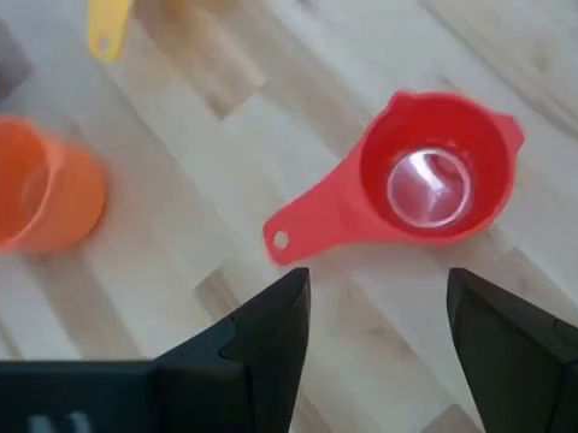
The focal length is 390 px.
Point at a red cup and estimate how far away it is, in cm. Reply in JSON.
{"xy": [436, 181], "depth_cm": 24.0}
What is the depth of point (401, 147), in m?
0.232
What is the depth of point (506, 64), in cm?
25.1
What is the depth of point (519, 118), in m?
0.244
